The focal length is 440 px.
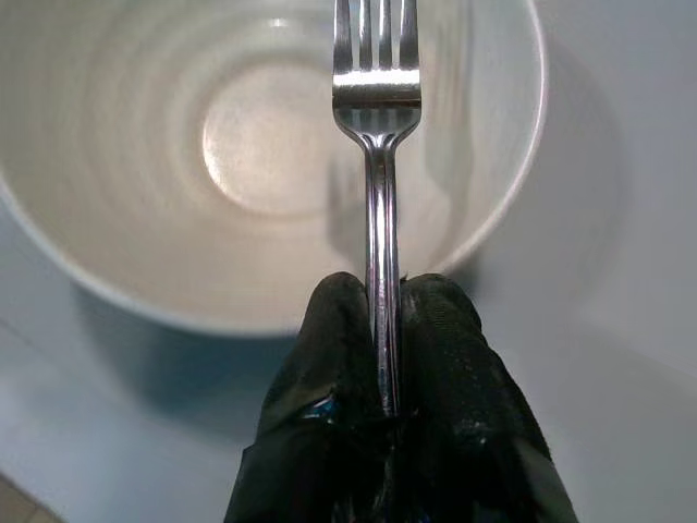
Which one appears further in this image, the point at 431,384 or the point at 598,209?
the point at 598,209

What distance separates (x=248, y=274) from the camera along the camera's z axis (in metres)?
0.146

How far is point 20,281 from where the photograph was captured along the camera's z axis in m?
0.154

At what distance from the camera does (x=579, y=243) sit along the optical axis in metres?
0.162

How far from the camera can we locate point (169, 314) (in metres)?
0.106

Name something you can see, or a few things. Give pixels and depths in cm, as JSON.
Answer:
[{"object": "fork", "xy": [376, 109], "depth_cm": 11.4}]

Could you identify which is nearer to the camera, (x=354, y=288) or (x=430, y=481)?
(x=430, y=481)

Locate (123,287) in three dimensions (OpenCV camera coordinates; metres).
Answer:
(-0.057, 0.008, 0.111)

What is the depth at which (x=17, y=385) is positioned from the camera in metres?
0.148

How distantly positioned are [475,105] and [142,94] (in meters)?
0.116

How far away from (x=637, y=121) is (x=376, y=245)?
0.482 feet

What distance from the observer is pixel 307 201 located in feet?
0.534

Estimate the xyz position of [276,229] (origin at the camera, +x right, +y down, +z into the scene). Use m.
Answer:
(-0.026, -0.010, 0.160)

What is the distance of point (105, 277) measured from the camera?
114 millimetres

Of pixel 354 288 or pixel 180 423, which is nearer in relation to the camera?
pixel 354 288

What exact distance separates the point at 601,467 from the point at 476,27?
0.148 m

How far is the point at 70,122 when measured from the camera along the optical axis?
5.39 inches

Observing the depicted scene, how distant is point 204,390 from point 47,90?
10.5cm
